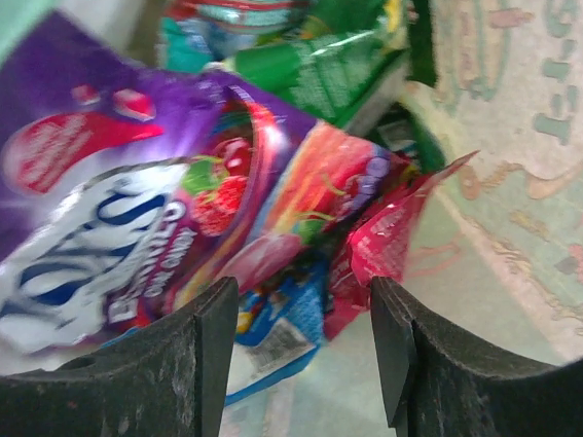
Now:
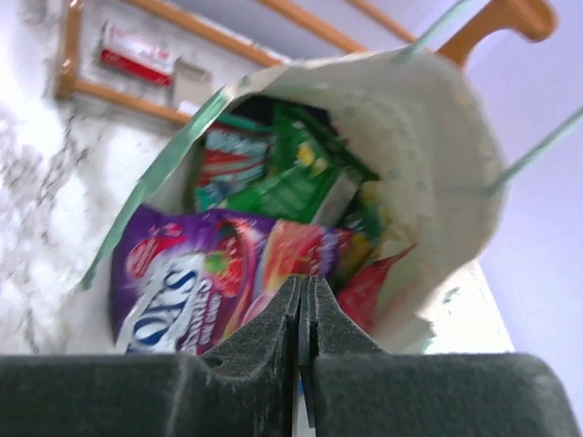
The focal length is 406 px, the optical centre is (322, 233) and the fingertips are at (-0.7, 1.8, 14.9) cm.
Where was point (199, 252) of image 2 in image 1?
[182, 161]
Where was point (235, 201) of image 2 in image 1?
[252, 66]
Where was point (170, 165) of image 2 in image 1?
out of view
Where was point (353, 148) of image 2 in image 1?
[437, 24]
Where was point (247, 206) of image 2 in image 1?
[272, 81]
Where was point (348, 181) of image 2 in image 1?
[399, 73]
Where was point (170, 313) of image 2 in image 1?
[100, 260]
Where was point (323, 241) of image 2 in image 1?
[369, 167]
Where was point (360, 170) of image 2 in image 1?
[415, 61]
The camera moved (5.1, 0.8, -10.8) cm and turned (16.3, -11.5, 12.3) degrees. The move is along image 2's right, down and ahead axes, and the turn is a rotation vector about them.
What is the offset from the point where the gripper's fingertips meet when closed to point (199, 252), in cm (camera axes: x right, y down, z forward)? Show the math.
Same point in image 1: (182, 161)
Lens distortion: small
Corrected for the turn = (182, 161) rotated by (-16.3, 11.5, -12.3) degrees = (269, 299)
Disparity in x = 269 - 199 = 70 px
Pixels from centre = 269 - 322 = -53 px
Depth = (focal length * move right - pixels from centre * move ahead) / disparity = (406 * 5.1 - (-53) * (-10.8)) / 70 = (2070.6 - 572.4) / 70 = 1498.2 / 70 = 21.4 cm
Right of the camera = (x - centre x) * depth / focal length = (199 - 322) * 21.4 / 406 = -6.5 cm
Down from the camera = (y - centre y) * depth / focal length = (252 - 233) * 21.4 / 406 = 1.0 cm
Offset = (right, down, depth) - fingertips = (-6.5, 1.0, 21.4) - (-0.7, 1.8, 14.9) = (-5.8, -0.8, 6.5) cm
If I closed now, would that point be between the fingertips? no
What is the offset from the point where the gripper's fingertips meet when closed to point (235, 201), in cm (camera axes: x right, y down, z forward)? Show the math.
Same point in image 1: (252, 66)
Lens distortion: small
Corrected for the turn = (252, 66) rotated by (-16.3, 11.5, -12.3) degrees = (317, 200)
Disparity in x = 317 - 235 = 82 px
Pixels from centre = 317 - 322 = -5 px
Depth = (focal length * move right - pixels from centre * move ahead) / disparity = (406 * 5.1 - (-5) * (-10.8)) / 82 = (2070.6 - 54) / 82 = 2016.6 / 82 = 24.6 cm
Right of the camera = (x - centre x) * depth / focal length = (235 - 322) * 24.6 / 406 = -5.3 cm
Down from the camera = (y - centre y) * depth / focal length = (201 - 233) * 24.6 / 406 = -1.9 cm
Offset = (right, down, depth) - fingertips = (-5.3, -1.9, 24.6) - (-0.7, 1.8, 14.9) = (-4.6, -3.7, 9.7) cm
If I closed now, would that point be between the fingertips? no
